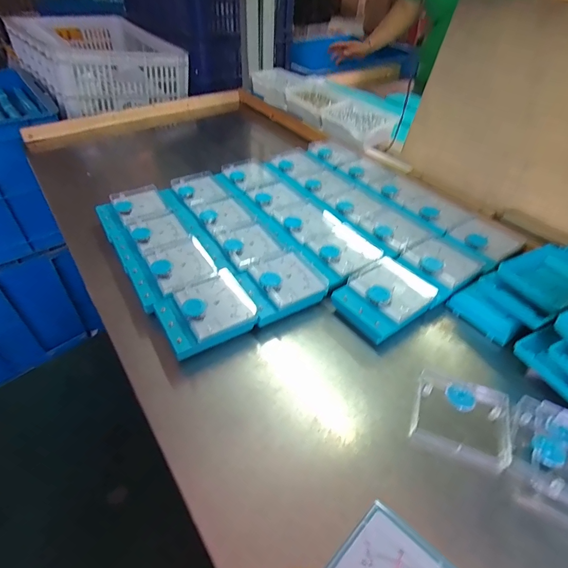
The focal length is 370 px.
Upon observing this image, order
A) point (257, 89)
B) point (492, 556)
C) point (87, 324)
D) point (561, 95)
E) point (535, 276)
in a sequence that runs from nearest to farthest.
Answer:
point (492, 556) → point (535, 276) → point (561, 95) → point (257, 89) → point (87, 324)

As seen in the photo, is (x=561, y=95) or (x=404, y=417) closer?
(x=404, y=417)

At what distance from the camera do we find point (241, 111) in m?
1.263

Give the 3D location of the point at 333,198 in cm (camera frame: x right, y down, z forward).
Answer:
(9.5, -16.5, 70.8)

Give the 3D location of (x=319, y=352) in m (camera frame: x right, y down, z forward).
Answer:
(0.048, 0.090, 0.484)

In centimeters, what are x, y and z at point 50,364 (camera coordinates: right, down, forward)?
(-87.4, 30.0, 135.8)

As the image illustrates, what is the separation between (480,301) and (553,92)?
0.384 metres

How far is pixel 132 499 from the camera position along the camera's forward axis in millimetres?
986

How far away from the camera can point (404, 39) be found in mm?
1486

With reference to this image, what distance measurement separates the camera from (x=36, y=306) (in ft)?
4.027

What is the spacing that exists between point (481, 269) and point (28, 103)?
1512mm

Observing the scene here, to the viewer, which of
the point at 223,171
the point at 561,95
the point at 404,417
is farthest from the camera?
the point at 223,171

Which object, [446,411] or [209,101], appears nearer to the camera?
[446,411]

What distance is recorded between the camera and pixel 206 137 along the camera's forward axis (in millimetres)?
1290

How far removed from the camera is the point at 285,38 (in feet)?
4.348

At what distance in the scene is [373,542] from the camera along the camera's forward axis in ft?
0.794

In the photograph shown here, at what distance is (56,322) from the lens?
1304 millimetres

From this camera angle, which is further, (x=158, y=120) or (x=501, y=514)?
(x=158, y=120)

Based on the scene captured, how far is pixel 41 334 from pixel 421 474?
135.5 centimetres

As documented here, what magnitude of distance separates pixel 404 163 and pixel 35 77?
120.1cm

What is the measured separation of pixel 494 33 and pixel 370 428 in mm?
704

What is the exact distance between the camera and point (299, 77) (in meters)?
1.222

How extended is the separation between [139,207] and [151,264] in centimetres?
17.4
